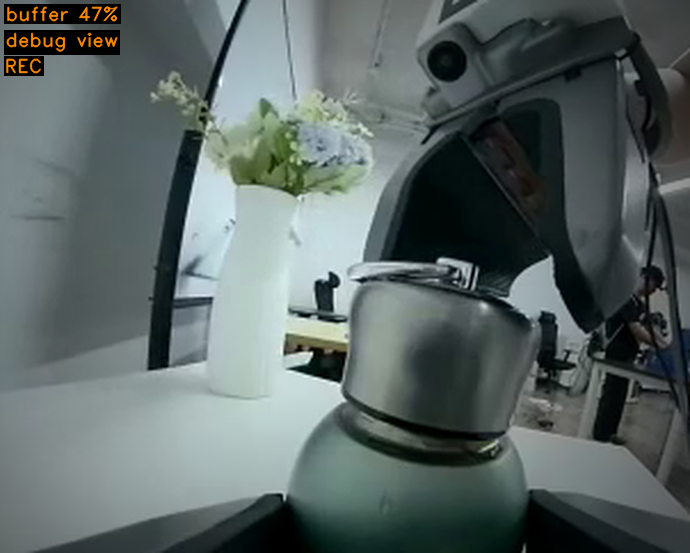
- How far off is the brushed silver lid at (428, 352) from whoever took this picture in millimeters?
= 84
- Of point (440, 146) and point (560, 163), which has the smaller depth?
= point (560, 163)
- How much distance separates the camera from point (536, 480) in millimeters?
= 241
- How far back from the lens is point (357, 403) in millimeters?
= 92
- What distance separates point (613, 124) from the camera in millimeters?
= 81
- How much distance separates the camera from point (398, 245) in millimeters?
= 141
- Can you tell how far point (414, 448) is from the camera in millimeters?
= 81
